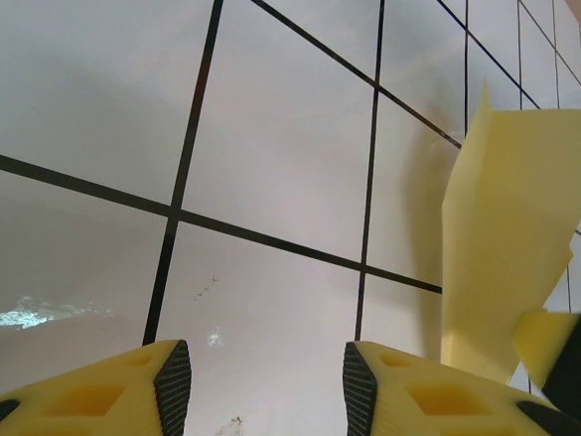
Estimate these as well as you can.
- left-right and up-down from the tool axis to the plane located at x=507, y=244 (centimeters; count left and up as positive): -12.2, -2.9
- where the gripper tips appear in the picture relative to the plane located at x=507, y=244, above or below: below
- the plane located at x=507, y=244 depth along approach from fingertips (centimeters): 10.2
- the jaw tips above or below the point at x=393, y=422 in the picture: above
